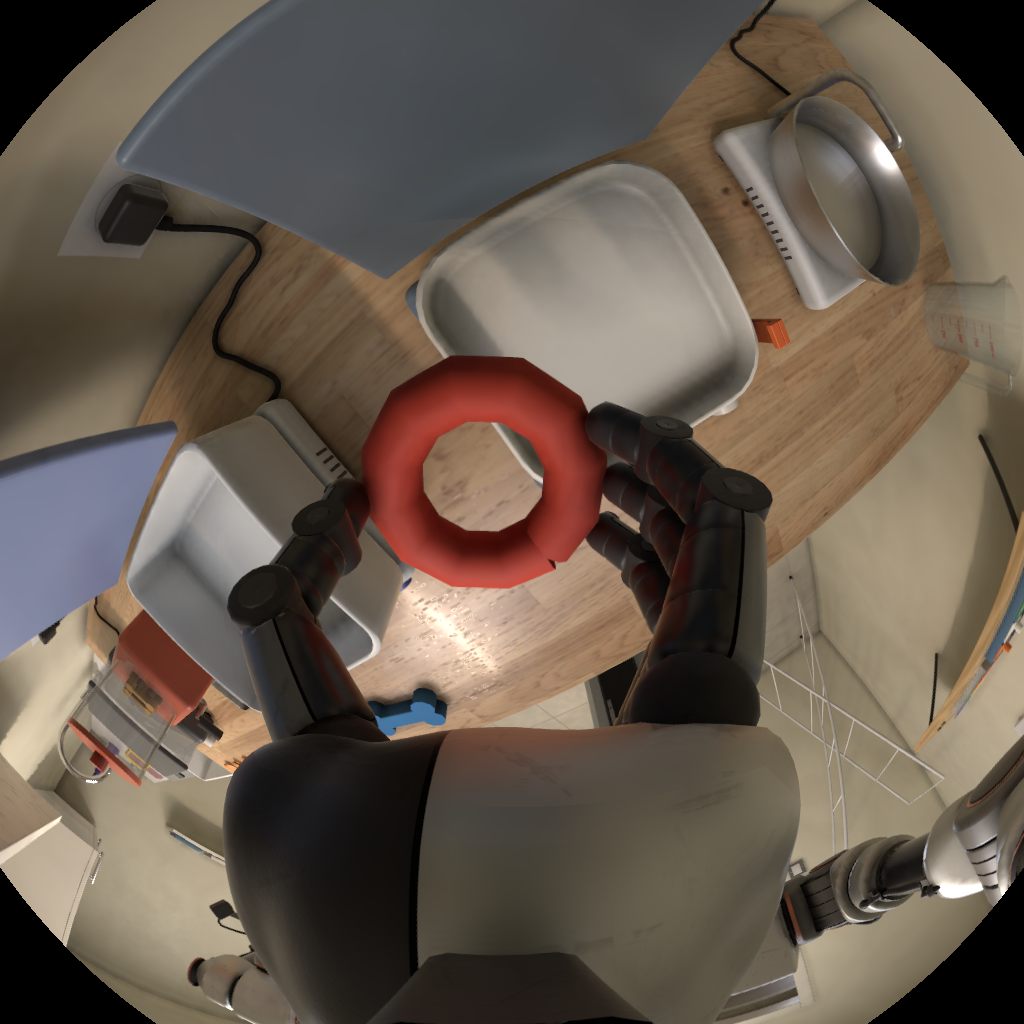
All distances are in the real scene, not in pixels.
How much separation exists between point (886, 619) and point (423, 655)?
5.690 feet

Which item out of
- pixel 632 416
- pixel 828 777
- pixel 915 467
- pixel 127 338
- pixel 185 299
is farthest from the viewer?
pixel 828 777

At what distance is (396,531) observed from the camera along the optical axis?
13.2 centimetres

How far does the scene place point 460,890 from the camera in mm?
18

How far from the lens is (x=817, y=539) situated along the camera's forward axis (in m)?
1.354

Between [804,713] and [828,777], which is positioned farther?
[804,713]

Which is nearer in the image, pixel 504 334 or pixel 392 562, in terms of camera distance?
pixel 504 334

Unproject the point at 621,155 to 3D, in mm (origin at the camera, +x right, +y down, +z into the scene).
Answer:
(93, -301, 206)

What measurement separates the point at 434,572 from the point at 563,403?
0.257 feet

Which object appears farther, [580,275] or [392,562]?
[392,562]

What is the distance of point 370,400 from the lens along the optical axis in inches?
11.60

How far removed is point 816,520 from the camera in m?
0.359

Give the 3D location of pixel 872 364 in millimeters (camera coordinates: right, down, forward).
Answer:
(429, -176, 274)

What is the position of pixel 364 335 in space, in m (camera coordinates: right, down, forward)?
(-0.122, -0.146, 0.271)

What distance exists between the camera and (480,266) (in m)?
0.208

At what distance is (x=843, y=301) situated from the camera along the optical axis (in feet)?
0.812

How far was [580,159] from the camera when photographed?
0.142 m

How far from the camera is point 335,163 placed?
0.064m

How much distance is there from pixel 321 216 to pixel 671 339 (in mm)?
229

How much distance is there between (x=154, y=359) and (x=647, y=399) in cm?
47.0

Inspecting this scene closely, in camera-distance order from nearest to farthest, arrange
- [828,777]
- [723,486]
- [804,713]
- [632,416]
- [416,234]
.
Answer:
[723,486] < [632,416] < [416,234] < [828,777] < [804,713]

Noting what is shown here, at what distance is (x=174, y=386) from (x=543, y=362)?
383mm

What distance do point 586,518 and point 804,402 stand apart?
0.346 m
